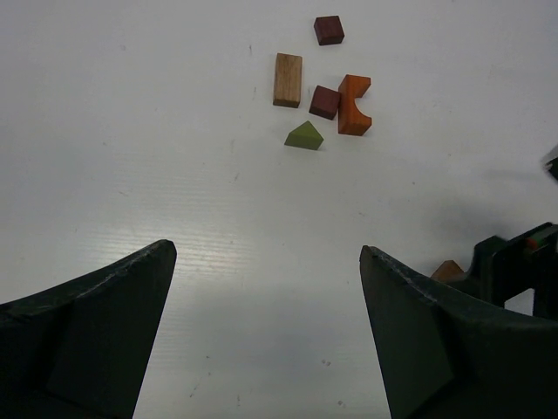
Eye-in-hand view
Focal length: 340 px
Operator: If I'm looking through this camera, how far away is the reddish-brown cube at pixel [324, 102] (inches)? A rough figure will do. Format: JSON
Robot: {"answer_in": 15}
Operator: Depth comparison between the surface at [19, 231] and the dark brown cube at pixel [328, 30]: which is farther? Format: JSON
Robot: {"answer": "dark brown cube at pixel [328, 30]"}
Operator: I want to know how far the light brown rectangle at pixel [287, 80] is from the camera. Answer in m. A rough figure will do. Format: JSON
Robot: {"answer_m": 0.38}
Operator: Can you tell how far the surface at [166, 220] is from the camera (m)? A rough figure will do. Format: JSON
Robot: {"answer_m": 0.35}
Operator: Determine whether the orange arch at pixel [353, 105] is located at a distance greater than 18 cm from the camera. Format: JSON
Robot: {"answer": true}
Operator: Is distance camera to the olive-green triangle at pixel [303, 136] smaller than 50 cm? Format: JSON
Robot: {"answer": true}
